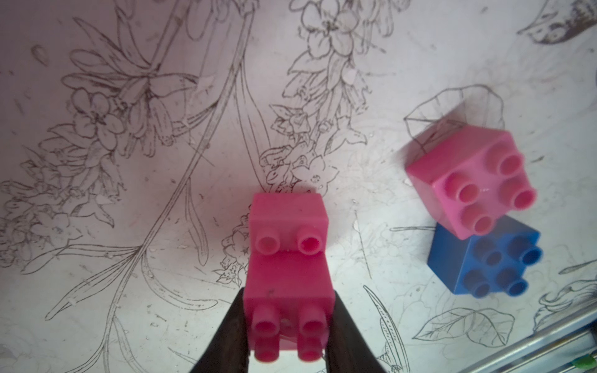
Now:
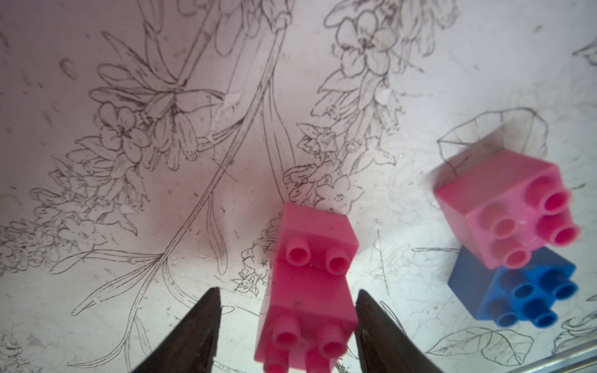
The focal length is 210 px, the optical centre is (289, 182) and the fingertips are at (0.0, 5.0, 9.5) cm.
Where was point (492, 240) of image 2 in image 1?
[460, 209]
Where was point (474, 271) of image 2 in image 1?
[449, 245]
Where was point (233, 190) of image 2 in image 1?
[210, 175]
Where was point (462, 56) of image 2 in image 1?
[419, 36]
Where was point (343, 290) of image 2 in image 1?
[322, 270]
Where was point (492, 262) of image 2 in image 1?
[462, 232]
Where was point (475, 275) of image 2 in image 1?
[450, 249]
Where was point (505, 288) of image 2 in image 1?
[477, 258]
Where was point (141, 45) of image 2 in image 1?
[113, 30]
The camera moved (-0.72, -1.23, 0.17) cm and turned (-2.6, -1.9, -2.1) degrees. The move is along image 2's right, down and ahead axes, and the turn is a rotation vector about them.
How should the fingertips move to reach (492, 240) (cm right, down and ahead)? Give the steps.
Same point in image 1: (460, 209)
Lens distortion: small
Without the rotation = (460, 209) rotated by (2.6, 1.9, 2.1) degrees = (470, 206)
Disparity in y = 206 − 240 = -34 px
Pixels from centre = 206 − 182 = 24 px
Depth = (focal length × move down − pixels from centre × move ahead) ÷ disparity = (210 × (-1.23) − 24 × 0.17) ÷ (-34) = (-258.3 − 4.08) ÷ (-34) = -262.38 ÷ (-34) = 7.7 cm
Right of the camera = (x − centre x) × depth ÷ focal length = (492 − 289) × 7.7 ÷ 210 = 7.4 cm
Down from the camera = (y − centre y) × depth ÷ focal length = (240 − 182) × 7.7 ÷ 210 = 2.1 cm
Offset = (right, down, depth) − fingertips = (7.4, 2.1, 7.7) − (0.0, 5.0, 9.5) = (7.4, -2.9, -1.8) cm
If I closed now, would that point be between the fingertips? no
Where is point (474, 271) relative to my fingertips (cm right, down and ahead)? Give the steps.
Same point in image 1: (449, 245)
Lens distortion: small
Without the rotation = (449, 245) rotated by (2.6, 1.9, 2.1) degrees = (456, 242)
Disparity in y = 242 − 271 = -29 px
Pixels from centre = 242 − 182 = 60 px
Depth = (focal length × move down − pixels from centre × move ahead) ÷ disparity = (210 × (-1.23) − 60 × 0.17) ÷ (-29) = (-258.3 − 10.2) ÷ (-29) = -268.5 ÷ (-29) = 9.3 cm
Right of the camera ≈ 8.3 cm
Down from the camera ≈ 3.7 cm
Offset = (right, down, depth) − fingertips = (8.3, 3.7, 9.3) − (0.0, 5.0, 9.5) = (8.3, -1.3, -0.2) cm
If I closed now, would that point be between the fingertips? no
